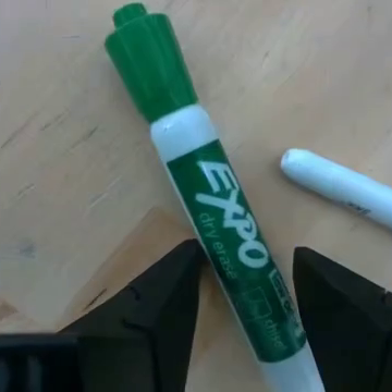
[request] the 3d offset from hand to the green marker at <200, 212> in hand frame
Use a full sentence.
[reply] Relative to the jaws and in their own frame, the green marker at <200, 212> is 1.3 centimeters to the left, 2.1 centimeters up and 1.3 centimeters back.
